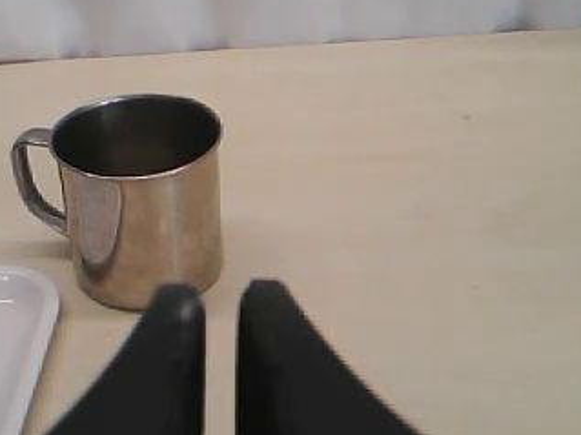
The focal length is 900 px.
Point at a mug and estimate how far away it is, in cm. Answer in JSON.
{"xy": [137, 157], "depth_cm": 46.7}
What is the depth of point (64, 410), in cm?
38.0
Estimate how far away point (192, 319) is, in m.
0.103
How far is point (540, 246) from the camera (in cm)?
46.4
